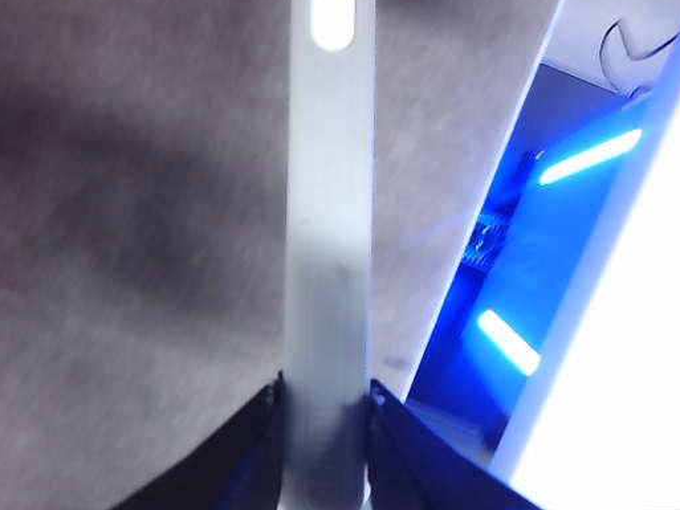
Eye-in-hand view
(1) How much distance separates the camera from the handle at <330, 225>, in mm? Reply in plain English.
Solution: The camera is separated from the handle at <330, 225> by 114 mm.
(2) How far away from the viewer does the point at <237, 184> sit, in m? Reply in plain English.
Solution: In this image, the depth of the point at <237, 184> is roughly 0.213 m.
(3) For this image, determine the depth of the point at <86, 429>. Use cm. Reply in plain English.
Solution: The camera is separated from the point at <86, 429> by 21.6 cm.
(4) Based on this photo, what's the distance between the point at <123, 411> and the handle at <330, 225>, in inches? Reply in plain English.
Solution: The distance of the point at <123, 411> from the handle at <330, 225> is about 5.6 in.
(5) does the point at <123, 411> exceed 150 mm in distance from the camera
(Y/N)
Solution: Y
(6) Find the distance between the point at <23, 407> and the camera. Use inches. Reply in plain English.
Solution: The point at <23, 407> is at a depth of 8.4 in.
